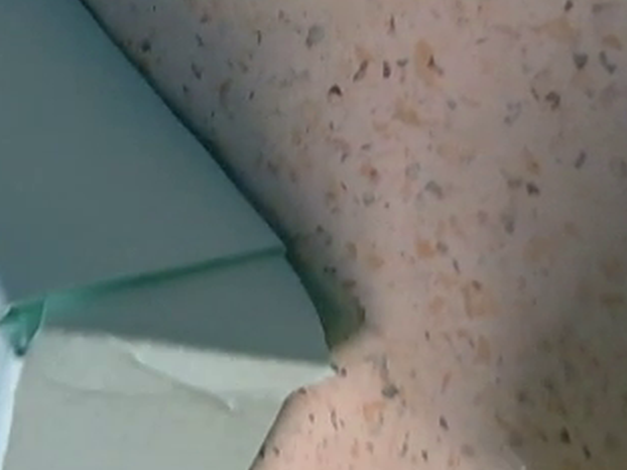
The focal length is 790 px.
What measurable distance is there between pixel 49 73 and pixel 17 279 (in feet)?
0.16

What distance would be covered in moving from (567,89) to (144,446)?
0.239ft

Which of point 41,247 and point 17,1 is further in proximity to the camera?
point 17,1

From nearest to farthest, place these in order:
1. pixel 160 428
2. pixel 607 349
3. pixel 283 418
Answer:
pixel 607 349
pixel 160 428
pixel 283 418

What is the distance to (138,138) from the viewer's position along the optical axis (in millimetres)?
123

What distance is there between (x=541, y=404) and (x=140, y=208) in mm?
58

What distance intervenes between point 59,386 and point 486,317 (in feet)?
0.17

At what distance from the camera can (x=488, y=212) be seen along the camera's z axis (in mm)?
92

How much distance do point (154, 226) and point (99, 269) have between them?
0.49 inches

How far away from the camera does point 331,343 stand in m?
0.12

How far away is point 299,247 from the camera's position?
0.393 ft

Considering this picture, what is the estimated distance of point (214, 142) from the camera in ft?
0.43

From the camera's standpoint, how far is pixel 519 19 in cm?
8.4

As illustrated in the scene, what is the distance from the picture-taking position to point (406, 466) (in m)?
0.11

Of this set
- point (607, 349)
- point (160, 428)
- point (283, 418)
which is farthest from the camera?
point (283, 418)

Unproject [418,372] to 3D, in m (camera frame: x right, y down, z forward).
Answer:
(0.014, 0.019, 0.107)

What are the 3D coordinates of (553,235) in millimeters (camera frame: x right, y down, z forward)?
(27, 0, 86)

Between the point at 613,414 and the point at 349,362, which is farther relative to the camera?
the point at 349,362

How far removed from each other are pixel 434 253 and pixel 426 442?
0.091 feet

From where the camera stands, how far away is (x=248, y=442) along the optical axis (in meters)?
0.13

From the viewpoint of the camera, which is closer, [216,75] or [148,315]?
[148,315]

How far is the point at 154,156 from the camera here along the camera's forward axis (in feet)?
0.40

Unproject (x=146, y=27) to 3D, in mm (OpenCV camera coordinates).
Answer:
(-28, -35, 137)
